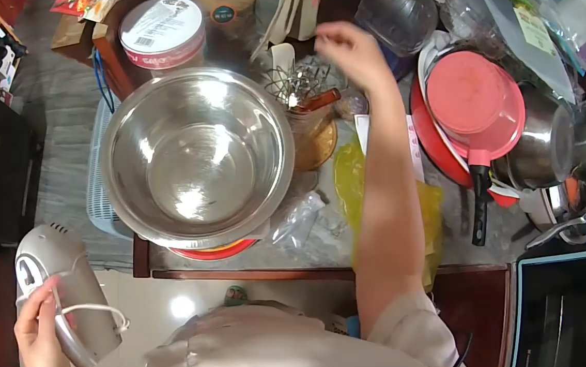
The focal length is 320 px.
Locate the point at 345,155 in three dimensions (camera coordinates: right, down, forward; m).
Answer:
(0.111, -0.060, 0.660)

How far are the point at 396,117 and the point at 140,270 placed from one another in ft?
1.684

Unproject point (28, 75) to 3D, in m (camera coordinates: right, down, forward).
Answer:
(-1.510, -0.747, 1.352)

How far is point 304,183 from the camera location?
0.624 metres

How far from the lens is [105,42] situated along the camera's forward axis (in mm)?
313

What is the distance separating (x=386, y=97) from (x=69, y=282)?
17.34 inches

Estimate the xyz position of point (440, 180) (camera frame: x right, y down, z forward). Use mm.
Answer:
(369, -21, 732)

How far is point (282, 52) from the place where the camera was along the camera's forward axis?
1.634 ft

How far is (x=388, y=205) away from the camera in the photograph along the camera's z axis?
0.358m

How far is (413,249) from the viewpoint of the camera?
349mm

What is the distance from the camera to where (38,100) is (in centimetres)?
132.4

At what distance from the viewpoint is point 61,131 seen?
1.330 meters

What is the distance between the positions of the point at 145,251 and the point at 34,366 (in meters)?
0.345

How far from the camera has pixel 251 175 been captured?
463 mm

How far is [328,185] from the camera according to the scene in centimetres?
66.1
